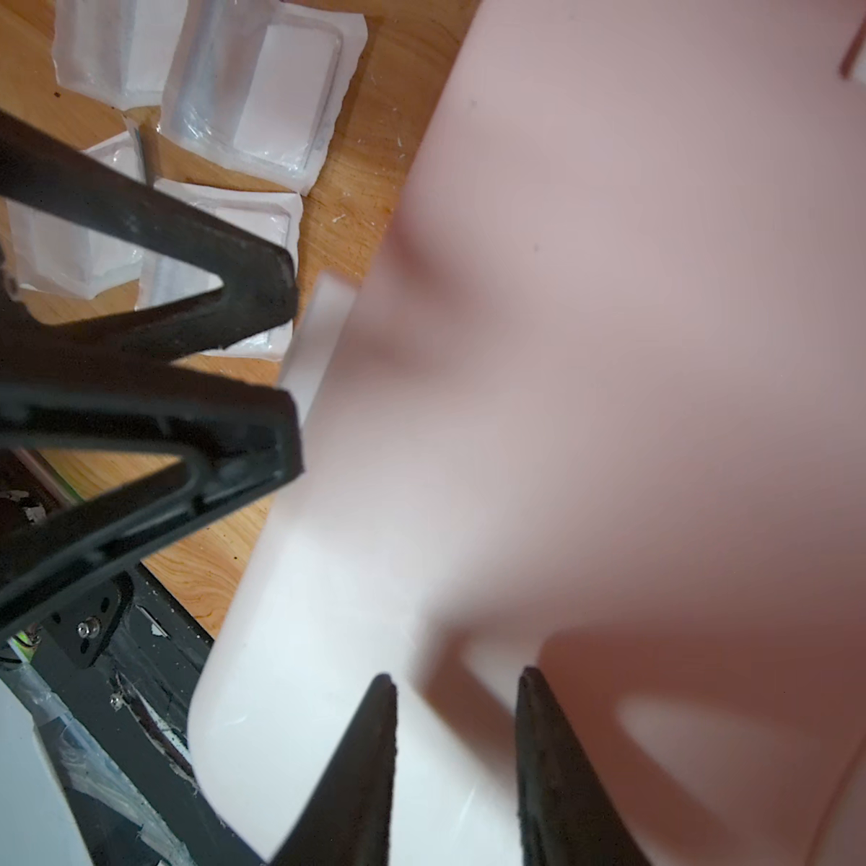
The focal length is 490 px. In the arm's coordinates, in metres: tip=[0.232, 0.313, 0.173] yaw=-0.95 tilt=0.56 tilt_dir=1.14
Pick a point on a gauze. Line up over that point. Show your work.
Gauze: at (253, 105)
Going straight down, the gripper lands at: (469, 689)
Gap right in the image ≈ -0.184 m
Gap up in the image ≈ 0.234 m
Image right, in the arm's axes = (cos(yaw), sin(yaw)) = (cos(-0.95), sin(-0.95)) = (0.582, -0.813)
Image up, in the arm's axes = (-sin(yaw), cos(yaw)) = (0.813, 0.582)
Move = gap right · image right + gap up · image up = -0.184 · (0.582, -0.813) + 0.234 · (0.813, 0.582) = (0.083, 0.286) m
Target = tip + move = (0.232, 0.313) + (0.083, 0.286) = (0.315, 0.599) m
Distance to move = √(0.083² + 0.286²) = 0.298 m
Lined up before the move (within 0.02 m)? 0.298 ≥ 0.02, so no
